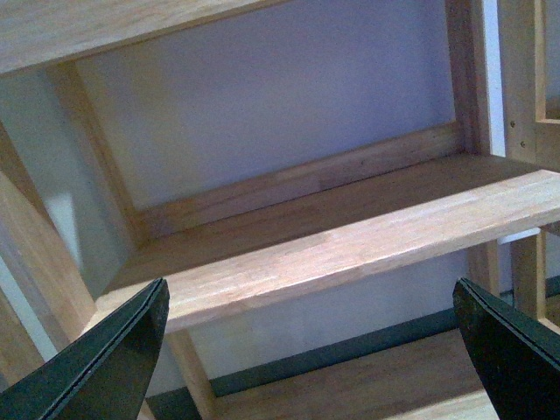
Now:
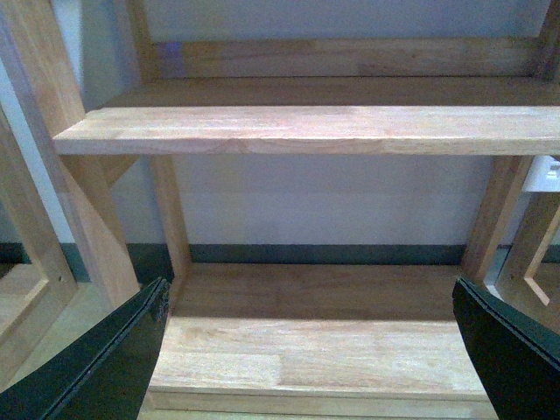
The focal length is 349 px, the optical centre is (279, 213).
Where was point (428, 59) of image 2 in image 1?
[374, 162]
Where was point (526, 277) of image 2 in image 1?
[539, 319]
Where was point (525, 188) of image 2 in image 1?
[501, 242]
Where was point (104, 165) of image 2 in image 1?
hidden
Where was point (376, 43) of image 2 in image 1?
[328, 162]
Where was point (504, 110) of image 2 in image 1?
[451, 200]
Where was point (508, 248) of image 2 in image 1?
[511, 293]
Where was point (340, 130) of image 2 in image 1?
[321, 266]
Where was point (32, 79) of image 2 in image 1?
[50, 301]
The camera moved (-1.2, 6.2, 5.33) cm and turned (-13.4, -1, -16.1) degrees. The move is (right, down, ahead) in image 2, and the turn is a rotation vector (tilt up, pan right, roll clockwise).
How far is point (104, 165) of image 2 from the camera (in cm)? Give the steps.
Same point in image 1: hidden, so can't triangulate
Depth ~ 42.2 cm
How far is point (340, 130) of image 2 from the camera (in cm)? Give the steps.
Same point in image 1: (321, 266)
Lens distortion: small
Corrected for the turn = (321, 266) rotated by (13.4, 1, 16.1) degrees = (322, 195)
Parallax in y = 195 - 130 = 65 px
Pixels from centre = 195 - 213 = -18 px
Depth = (focal length * move down - pixels from centre * move ahead) / parallax = (349 * 6.2 - (-18) * 5.33) / 65 = (2163.8 - (-95.94)) / 65 = 2259.74 / 65 = 34.8 cm
